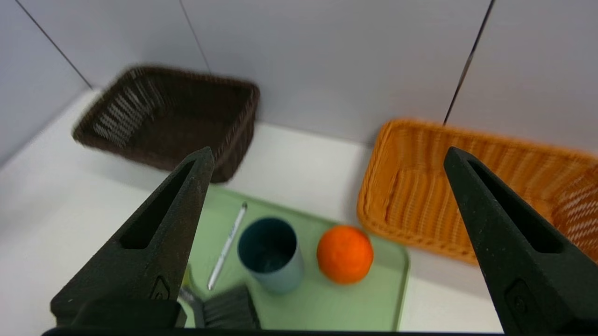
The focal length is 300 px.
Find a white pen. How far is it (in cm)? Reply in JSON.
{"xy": [217, 269], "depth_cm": 44.3}
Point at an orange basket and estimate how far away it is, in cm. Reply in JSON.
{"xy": [408, 210], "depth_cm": 46.6}
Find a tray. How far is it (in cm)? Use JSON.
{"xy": [327, 306], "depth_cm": 40.4}
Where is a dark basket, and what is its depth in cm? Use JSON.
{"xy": [169, 111], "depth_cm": 64.6}
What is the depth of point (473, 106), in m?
0.411
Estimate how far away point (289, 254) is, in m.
0.446
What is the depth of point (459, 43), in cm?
35.0
